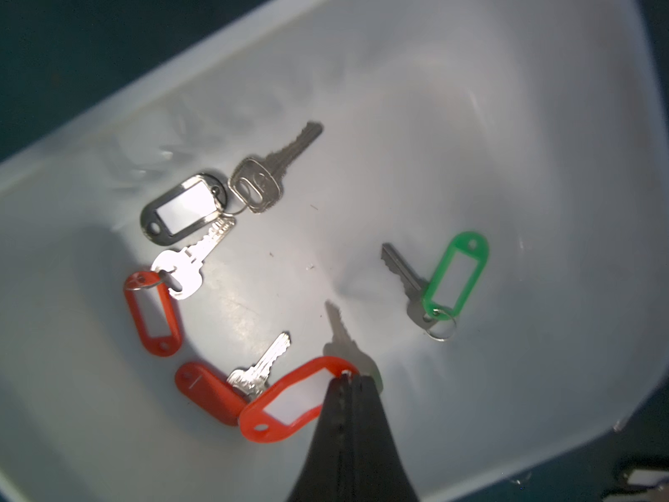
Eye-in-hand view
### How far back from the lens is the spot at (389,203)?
14.0 centimetres

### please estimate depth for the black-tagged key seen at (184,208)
13.5 centimetres

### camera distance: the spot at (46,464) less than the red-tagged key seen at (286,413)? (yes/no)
yes

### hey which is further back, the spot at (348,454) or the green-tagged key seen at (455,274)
the green-tagged key seen at (455,274)

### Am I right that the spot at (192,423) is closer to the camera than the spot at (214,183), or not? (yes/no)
no

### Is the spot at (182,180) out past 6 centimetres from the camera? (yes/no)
yes

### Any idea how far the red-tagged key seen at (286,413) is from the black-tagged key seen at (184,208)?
11.3 centimetres

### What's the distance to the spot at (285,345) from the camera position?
15.9 centimetres

